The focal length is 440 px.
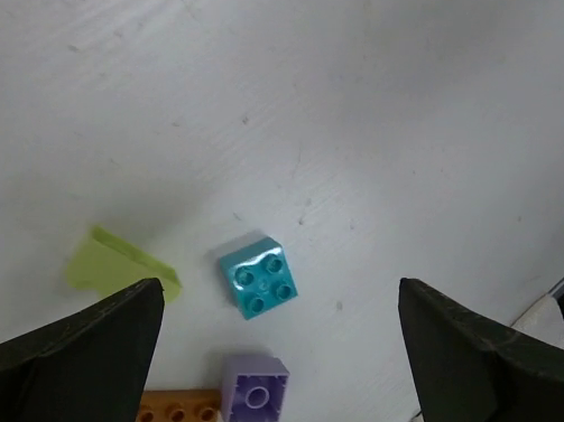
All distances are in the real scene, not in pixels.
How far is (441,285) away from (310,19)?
186 mm

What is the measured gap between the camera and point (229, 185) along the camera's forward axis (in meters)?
0.230

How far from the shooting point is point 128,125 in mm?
210

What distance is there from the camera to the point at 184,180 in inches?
8.76

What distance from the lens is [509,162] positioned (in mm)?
293

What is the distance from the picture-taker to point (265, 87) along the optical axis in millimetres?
229

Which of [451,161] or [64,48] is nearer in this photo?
[64,48]

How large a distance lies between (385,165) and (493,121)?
0.279 ft

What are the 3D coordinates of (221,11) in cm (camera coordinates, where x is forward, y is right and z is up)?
(21.6, -2.9, 9.5)

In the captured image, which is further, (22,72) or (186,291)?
(186,291)

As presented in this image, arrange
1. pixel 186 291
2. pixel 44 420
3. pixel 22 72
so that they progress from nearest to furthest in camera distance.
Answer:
pixel 44 420, pixel 22 72, pixel 186 291

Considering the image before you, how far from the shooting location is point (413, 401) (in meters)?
0.300

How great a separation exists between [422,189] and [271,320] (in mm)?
123

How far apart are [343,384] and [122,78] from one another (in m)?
0.218

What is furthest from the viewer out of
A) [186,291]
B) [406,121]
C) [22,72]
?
[406,121]

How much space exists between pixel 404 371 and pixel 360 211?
0.121 metres

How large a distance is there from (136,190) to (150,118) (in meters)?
0.035

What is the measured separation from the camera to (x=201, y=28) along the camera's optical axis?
0.701ft

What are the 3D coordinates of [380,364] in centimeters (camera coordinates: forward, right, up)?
(28.4, 6.6, -10.2)

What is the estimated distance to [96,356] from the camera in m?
0.104

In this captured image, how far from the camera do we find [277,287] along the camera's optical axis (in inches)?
8.89

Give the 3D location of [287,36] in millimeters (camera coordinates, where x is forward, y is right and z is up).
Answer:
(228, 3, 89)

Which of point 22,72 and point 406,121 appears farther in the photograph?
point 406,121
